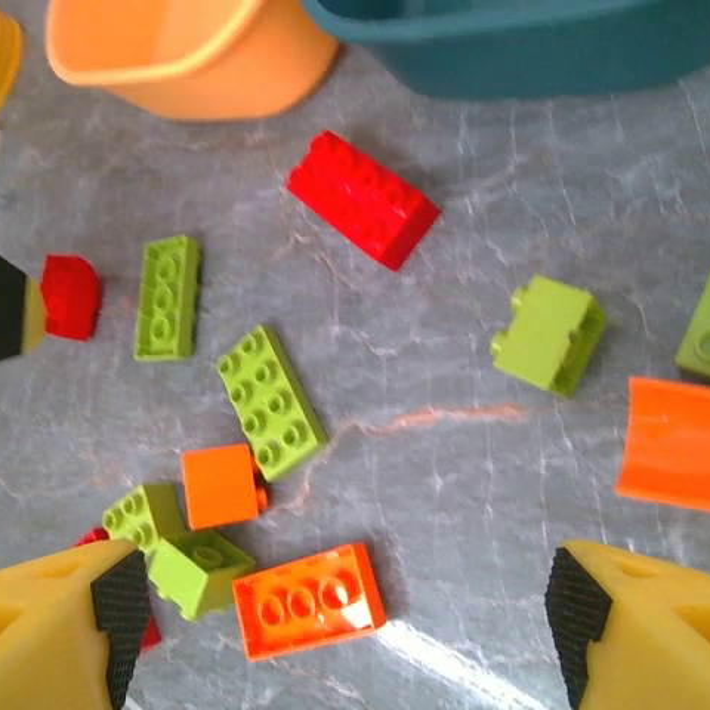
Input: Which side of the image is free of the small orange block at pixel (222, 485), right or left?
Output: Right.
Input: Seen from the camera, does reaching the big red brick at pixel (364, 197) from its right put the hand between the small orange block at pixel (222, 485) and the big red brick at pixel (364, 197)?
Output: No.
